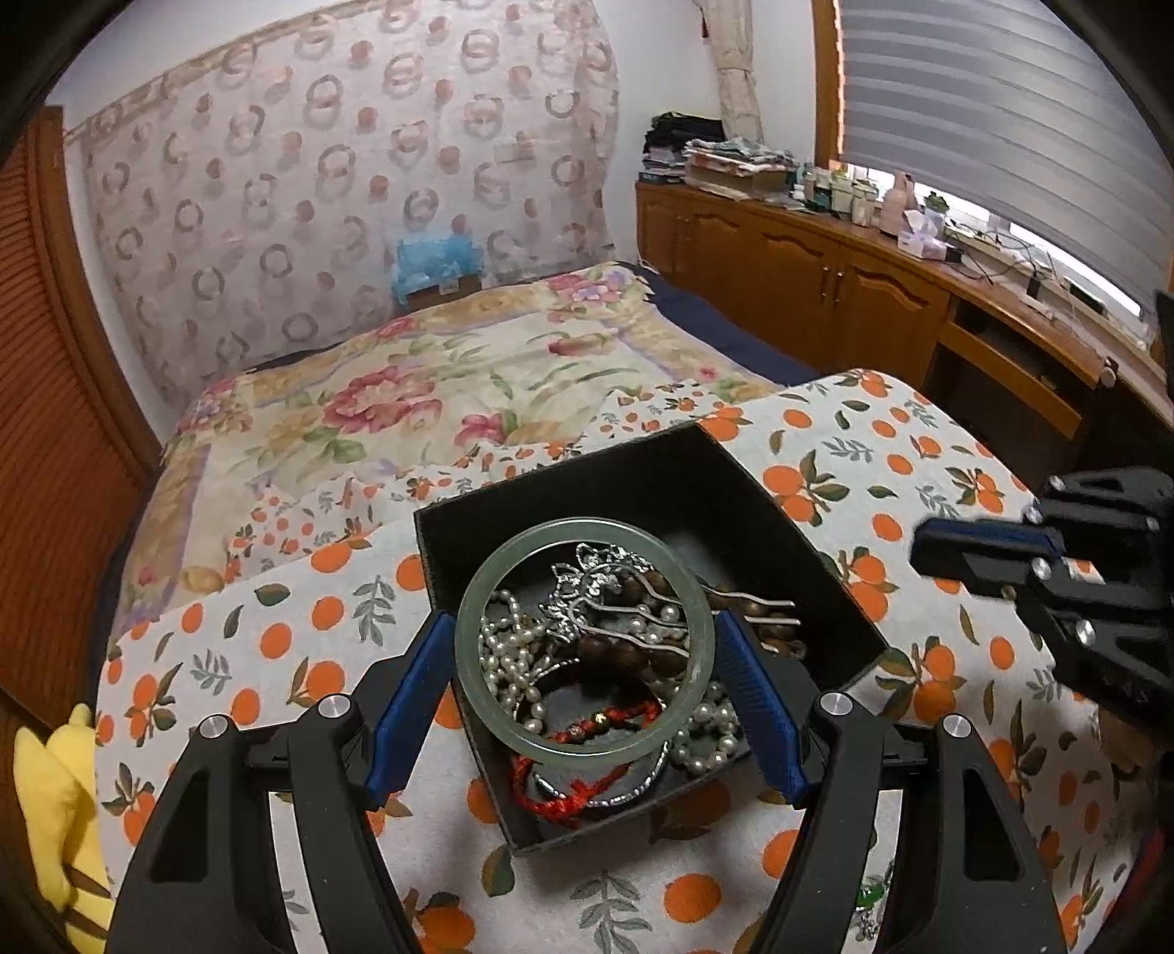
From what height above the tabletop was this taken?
about 0.180 m
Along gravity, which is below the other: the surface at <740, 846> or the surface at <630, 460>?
the surface at <740, 846>
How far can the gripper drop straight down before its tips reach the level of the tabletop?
about 0.060 m
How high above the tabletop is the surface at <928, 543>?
about 0.079 m
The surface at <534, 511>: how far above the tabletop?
about 0.040 m
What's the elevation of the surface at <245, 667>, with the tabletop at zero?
about 0.000 m
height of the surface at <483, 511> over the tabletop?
about 0.048 m
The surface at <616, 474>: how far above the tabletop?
about 0.043 m
